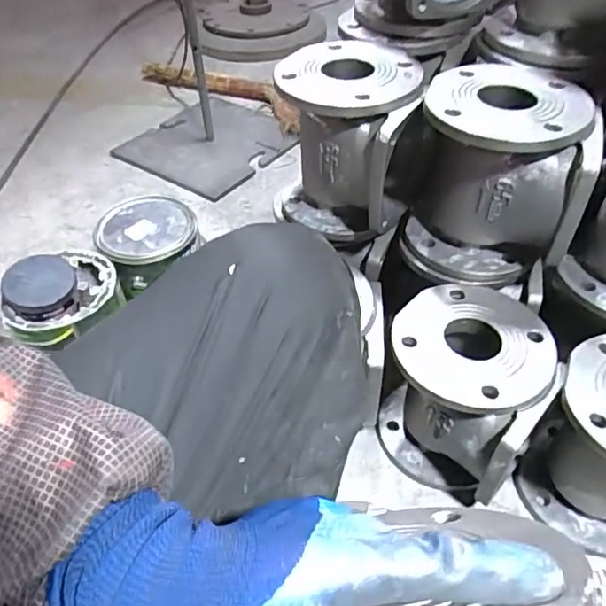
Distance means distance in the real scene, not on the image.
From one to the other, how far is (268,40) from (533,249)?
1.102 m

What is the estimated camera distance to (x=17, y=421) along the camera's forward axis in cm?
26.0

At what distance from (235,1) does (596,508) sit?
1.639 meters

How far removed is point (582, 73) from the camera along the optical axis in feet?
2.022

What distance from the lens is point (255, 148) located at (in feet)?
4.031

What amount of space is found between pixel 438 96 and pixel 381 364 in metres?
0.305

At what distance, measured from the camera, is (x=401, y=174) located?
0.734m

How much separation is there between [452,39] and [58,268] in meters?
0.599

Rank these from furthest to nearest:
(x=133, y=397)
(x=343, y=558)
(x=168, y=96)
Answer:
(x=168, y=96)
(x=133, y=397)
(x=343, y=558)

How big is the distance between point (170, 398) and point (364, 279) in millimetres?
440

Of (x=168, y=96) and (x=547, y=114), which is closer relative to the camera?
(x=547, y=114)

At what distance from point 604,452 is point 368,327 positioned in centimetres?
27.0

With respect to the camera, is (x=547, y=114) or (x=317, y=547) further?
(x=547, y=114)

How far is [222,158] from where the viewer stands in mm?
1173

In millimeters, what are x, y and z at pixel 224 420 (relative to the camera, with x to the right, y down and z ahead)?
(-45, 67, 312)

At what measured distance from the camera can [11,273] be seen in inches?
28.62

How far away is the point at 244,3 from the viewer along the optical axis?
1.590 meters

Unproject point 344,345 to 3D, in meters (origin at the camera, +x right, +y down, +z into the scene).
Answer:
(0.025, 0.027, 0.337)

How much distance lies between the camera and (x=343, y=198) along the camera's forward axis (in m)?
0.713

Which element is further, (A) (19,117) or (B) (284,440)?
(A) (19,117)

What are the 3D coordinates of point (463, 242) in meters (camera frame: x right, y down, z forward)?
(0.201, -0.076, 0.683)

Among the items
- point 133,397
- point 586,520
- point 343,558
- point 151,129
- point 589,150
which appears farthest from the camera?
point 151,129

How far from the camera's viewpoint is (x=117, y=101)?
1426 mm
